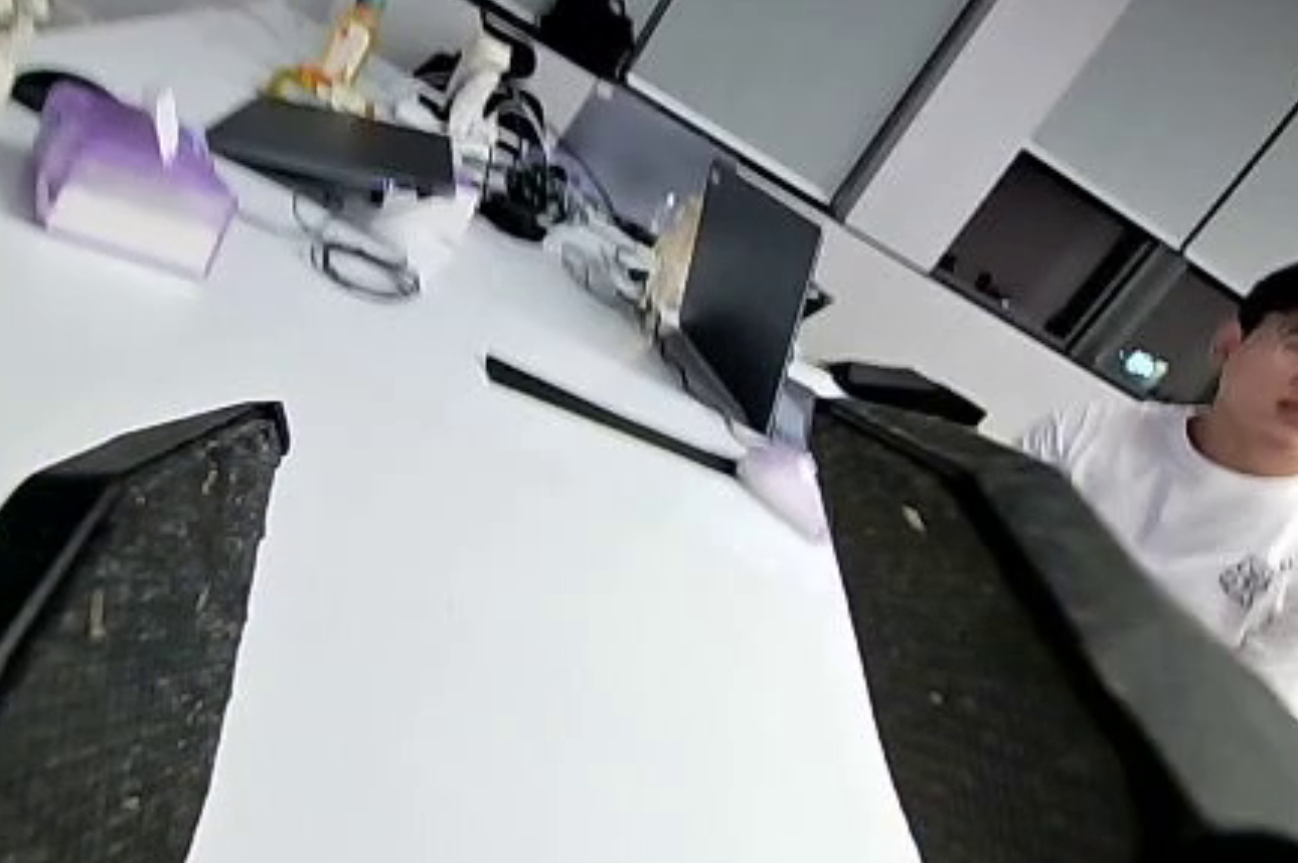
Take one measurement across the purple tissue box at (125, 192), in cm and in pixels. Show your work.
Physical size ≈ 8.6 cm
Edges: (105, 248), (153, 121)
Size in pixels = √((153 - 105)² + (248 - 121)²) = 136 px
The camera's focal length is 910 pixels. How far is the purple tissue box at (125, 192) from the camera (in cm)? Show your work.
Depth = focal length · physical size / size in pixels = 910 · 8.6 / 136 = 57.5 cm
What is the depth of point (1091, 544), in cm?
6.4
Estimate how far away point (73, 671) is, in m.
0.061
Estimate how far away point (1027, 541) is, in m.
0.064
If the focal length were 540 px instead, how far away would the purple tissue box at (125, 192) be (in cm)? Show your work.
Depth = focal length · physical size / size in pixels = 540 · 8.6 / 136 = 34.1 cm
